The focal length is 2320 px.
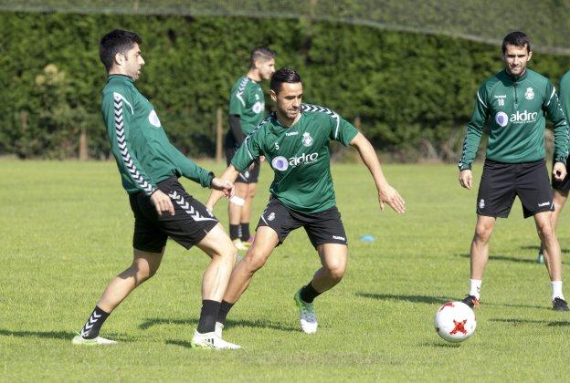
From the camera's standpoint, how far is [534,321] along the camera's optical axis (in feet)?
61.9

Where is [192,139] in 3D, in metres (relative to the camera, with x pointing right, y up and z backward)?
(-2.79, 1.55, -69.87)

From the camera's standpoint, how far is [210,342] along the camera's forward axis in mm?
15758

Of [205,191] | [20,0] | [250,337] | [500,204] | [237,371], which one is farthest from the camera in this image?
[20,0]

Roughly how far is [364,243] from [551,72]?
39635mm

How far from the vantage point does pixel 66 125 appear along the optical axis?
6919cm

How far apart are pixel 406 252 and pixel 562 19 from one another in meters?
39.9

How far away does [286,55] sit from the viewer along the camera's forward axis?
230 ft

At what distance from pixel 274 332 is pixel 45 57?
5249 centimetres

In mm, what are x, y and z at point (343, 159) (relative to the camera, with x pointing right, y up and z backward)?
(1784, 982, -70375)

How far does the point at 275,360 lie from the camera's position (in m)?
15.2

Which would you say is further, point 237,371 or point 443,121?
point 443,121

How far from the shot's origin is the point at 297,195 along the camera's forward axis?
1728 cm

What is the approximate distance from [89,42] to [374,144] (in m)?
9.23

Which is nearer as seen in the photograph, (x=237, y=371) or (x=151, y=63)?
(x=237, y=371)

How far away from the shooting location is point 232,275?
677 inches

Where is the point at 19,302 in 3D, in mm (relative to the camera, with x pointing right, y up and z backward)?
(-2322, -971, -20344)

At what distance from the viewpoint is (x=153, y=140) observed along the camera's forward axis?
15.5 metres

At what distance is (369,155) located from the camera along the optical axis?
16703 mm

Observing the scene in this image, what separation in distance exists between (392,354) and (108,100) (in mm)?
2610

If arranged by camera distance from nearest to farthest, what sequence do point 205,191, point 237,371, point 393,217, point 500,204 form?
point 237,371
point 500,204
point 393,217
point 205,191

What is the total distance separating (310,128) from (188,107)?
53568 mm

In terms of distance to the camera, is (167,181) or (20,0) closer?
(167,181)
